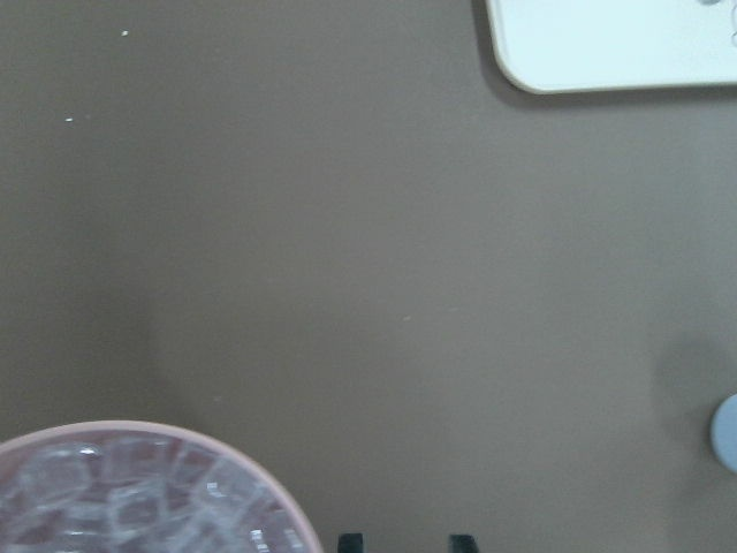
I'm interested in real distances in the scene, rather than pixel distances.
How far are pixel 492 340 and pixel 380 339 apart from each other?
0.076 metres

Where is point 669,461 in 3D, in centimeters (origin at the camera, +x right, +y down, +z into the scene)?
(21.1, 12.8, 37.5)

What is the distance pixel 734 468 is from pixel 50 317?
1.529ft

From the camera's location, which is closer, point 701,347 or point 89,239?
point 89,239

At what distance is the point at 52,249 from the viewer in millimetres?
310

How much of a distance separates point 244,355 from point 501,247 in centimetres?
18.4

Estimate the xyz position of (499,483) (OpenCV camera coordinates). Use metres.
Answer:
(0.084, 0.132, 0.348)

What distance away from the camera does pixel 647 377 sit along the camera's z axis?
37.9cm

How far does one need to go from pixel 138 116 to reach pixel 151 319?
0.125 m

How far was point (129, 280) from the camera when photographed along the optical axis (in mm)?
316

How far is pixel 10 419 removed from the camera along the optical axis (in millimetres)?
296

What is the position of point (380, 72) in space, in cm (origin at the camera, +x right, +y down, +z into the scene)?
(0.8, -14.1, 36.3)

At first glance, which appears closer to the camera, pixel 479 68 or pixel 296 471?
pixel 296 471

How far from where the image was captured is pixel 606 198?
15.27 inches

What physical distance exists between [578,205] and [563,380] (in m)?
0.124

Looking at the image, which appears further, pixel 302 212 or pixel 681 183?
pixel 681 183

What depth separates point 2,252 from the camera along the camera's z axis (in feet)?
0.998

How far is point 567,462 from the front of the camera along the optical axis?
359mm

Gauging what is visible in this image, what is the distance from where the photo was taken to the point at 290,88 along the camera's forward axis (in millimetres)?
349

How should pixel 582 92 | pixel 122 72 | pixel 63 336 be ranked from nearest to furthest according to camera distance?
1. pixel 63 336
2. pixel 122 72
3. pixel 582 92

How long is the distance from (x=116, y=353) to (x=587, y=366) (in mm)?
304

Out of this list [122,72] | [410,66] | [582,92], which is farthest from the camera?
[582,92]

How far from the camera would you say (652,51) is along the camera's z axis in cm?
40.8
